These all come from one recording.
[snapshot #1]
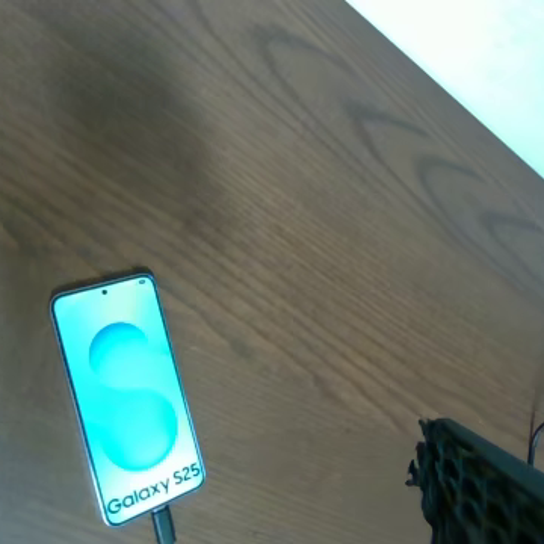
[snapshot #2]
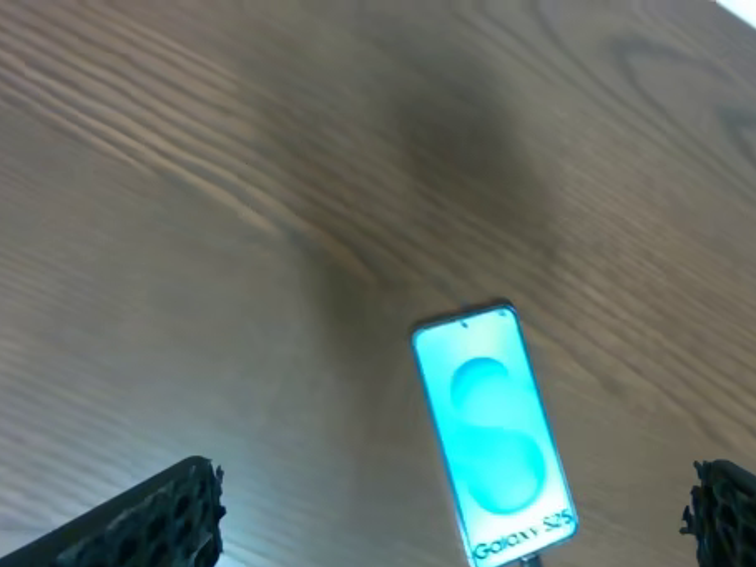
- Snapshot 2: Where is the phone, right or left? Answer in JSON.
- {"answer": "right"}
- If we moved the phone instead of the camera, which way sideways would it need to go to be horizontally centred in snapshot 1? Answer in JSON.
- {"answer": "right"}
